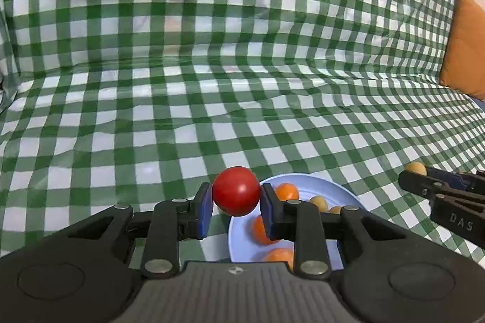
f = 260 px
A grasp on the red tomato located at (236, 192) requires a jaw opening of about 2.9 centimeters.
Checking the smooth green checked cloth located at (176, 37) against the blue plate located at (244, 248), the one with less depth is the blue plate.
